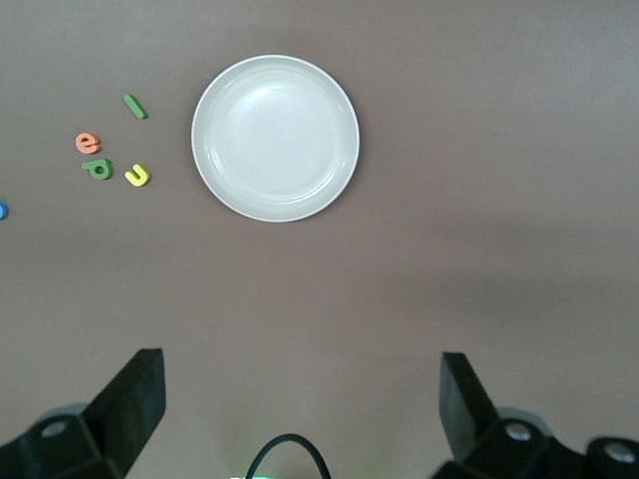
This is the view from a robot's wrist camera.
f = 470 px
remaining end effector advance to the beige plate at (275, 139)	42.7 centimeters
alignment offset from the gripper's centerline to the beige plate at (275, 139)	left: 6.1 centimeters, up: 7.5 centimeters
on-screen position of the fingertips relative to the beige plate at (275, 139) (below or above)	below
